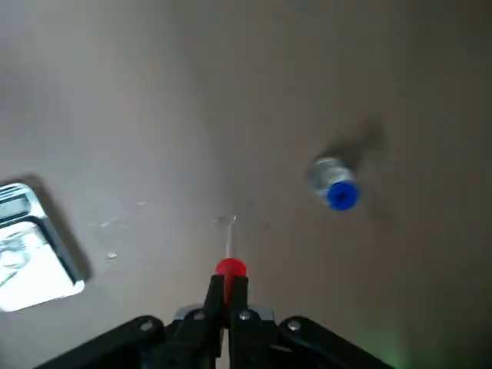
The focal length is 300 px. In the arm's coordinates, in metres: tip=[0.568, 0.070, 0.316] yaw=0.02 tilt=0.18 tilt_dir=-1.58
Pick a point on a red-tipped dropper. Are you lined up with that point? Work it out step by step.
Red-tipped dropper: at (230, 266)
Going straight down, the gripper lands at: (242, 161)
Error right in the picture ≈ -0.001 m
Error up in the picture ≈ 0.008 m, ignoring height (the point only appears below the landing spot because of the viewpoint)
Picture right, in the arm's axes = (cos(yaw), sin(yaw)) = (cos(0.02), sin(0.02)) = (1.000, 0.020)
Picture up, in the arm's axes = (-sin(yaw), cos(yaw)) = (-0.020, 1.000)
Move = error right · picture right + error up · picture up = -0.001 · (1.000, 0.020) + 0.008 · (-0.020, 1.000) = (-0.001, 0.008) m
Goal = tip + move = (0.568, 0.070) + (-0.001, 0.008) = (0.567, 0.078) m
Length of the move = √((-0.001)² + 0.008²) = 0.008 m
Lined up (within 0.02 m)? 0.008 < 0.02, so yes
